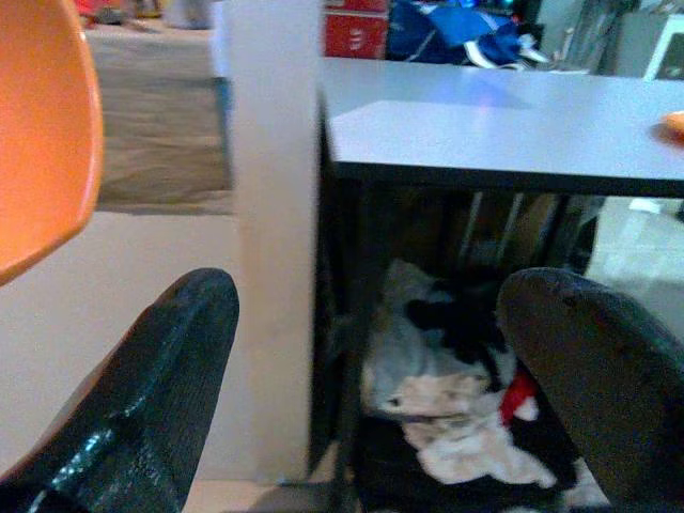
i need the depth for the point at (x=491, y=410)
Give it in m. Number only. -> 0.766
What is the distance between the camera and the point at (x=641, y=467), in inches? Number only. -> 2.6
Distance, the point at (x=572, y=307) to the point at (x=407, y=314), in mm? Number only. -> 784
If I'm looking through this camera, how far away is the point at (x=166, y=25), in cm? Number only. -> 51.4
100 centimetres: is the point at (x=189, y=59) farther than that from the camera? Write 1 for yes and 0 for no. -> 0
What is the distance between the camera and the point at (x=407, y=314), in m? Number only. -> 0.851
